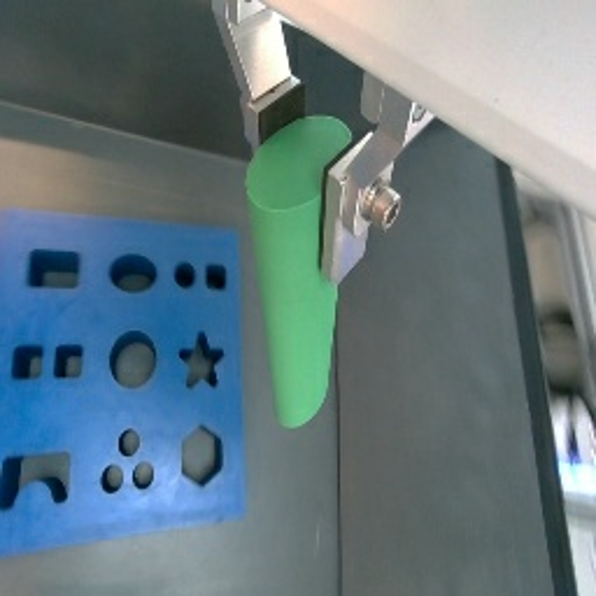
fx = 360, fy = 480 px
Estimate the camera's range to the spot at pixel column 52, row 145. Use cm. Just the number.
41.5

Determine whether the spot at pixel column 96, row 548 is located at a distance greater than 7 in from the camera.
yes

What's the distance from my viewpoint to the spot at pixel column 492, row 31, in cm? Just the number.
6.2

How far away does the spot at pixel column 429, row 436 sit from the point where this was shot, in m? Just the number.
0.402

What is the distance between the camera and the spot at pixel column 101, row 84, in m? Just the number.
0.406

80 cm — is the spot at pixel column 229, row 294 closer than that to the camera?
yes

